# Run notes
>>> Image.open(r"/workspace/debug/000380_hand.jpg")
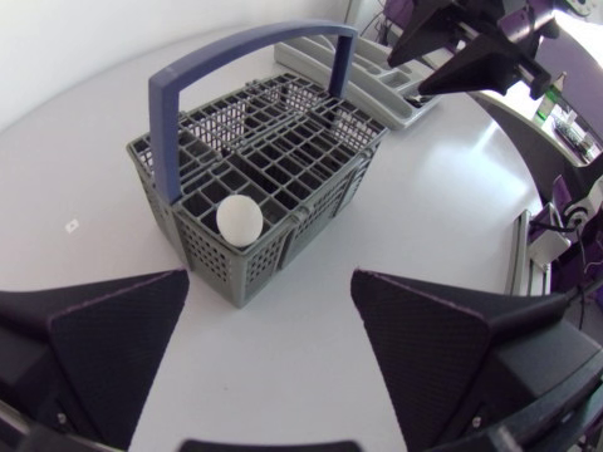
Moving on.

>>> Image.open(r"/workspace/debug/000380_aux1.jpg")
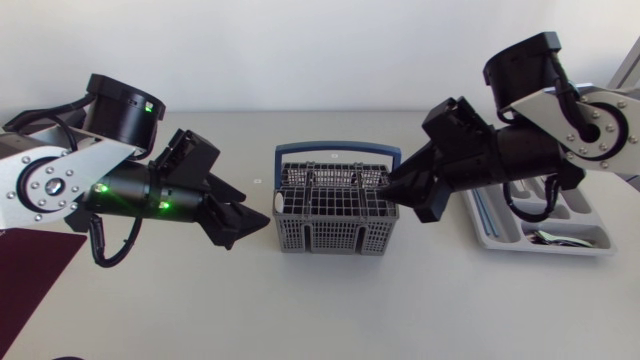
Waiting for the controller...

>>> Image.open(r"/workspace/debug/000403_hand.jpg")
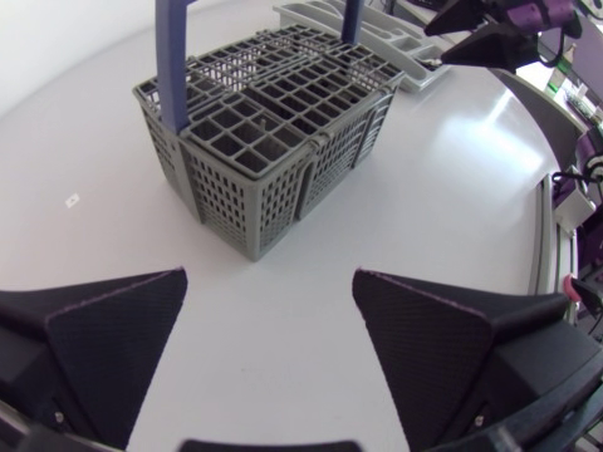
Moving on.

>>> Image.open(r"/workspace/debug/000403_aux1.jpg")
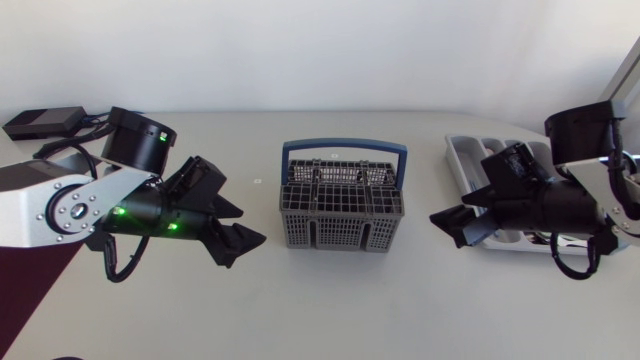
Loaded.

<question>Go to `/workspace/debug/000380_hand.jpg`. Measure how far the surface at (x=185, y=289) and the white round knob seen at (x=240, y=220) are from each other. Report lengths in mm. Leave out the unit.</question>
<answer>72</answer>
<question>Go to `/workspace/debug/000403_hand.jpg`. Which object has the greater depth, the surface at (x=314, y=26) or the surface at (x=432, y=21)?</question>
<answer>surface at (x=314, y=26)</answer>
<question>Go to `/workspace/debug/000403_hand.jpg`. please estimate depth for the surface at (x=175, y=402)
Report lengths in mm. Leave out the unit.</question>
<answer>180</answer>
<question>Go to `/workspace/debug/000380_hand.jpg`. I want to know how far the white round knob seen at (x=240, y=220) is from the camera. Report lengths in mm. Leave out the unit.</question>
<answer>167</answer>
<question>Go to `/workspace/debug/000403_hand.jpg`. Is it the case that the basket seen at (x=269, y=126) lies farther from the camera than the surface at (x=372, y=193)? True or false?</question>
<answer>false</answer>
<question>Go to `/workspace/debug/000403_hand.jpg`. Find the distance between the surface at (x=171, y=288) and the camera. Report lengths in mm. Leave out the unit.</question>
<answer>87</answer>
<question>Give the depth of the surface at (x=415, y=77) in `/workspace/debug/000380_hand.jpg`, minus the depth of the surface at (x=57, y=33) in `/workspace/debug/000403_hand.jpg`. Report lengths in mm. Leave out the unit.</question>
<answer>293</answer>
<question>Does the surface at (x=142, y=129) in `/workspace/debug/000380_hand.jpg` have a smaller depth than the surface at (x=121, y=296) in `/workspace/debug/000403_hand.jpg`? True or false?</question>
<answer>false</answer>
